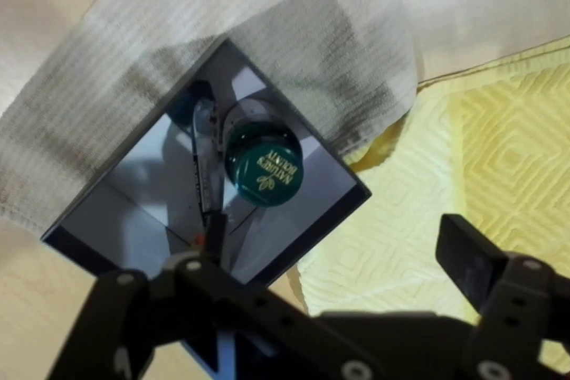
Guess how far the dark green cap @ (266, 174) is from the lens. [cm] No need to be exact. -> 22 cm
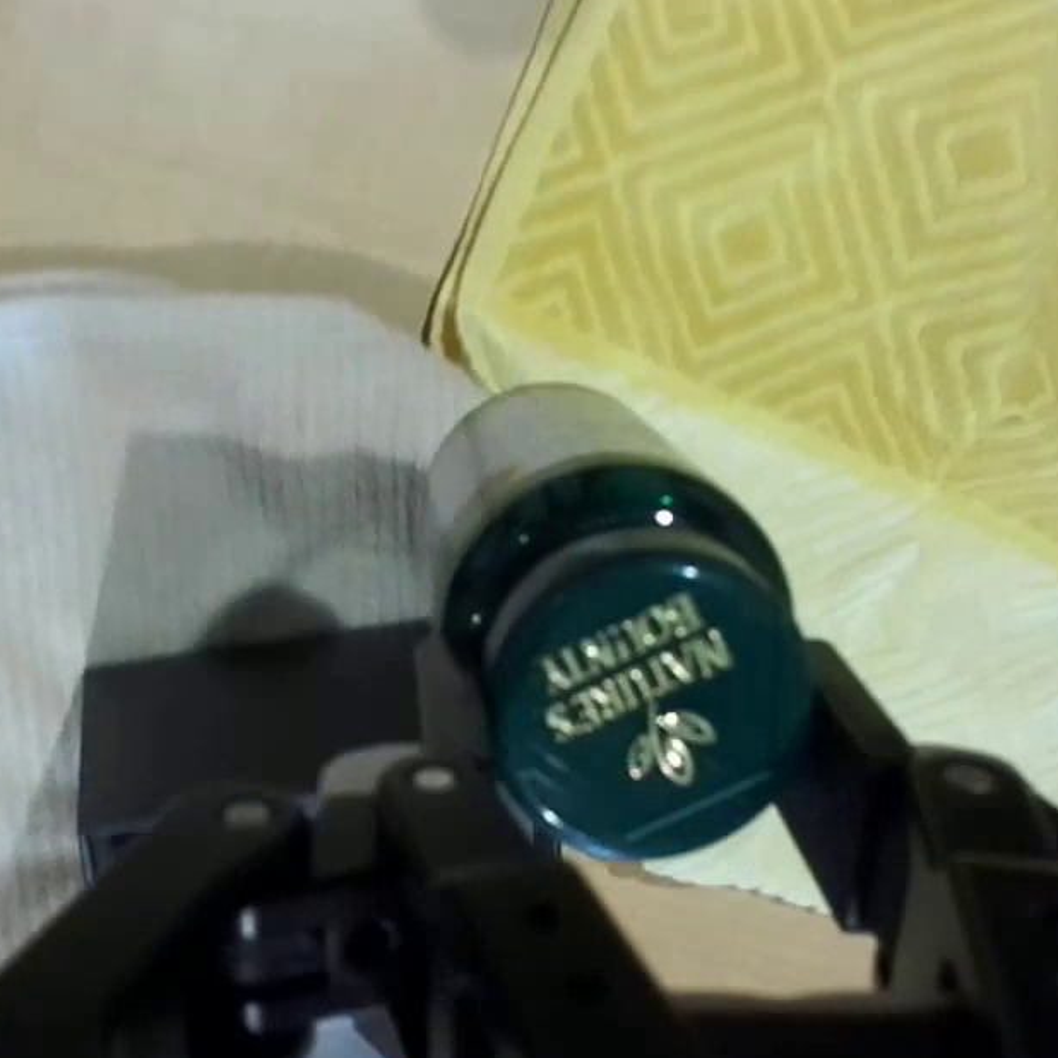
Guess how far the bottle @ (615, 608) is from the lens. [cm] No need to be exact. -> 15 cm
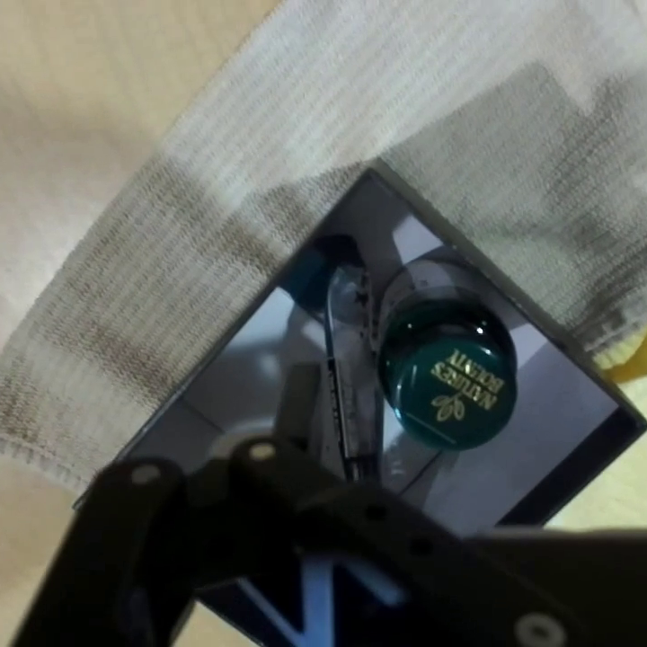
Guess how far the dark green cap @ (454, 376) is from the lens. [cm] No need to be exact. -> 21 cm
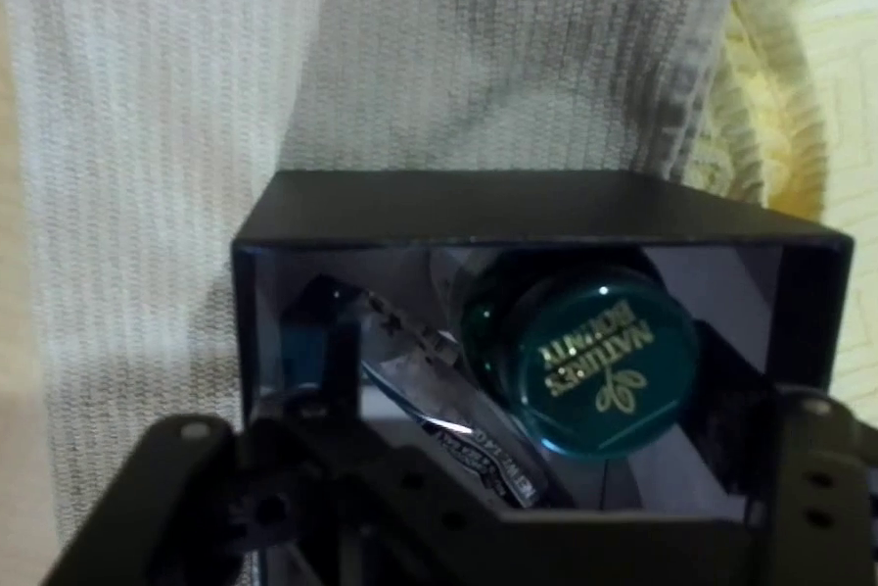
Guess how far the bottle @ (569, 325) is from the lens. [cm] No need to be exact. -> 14 cm
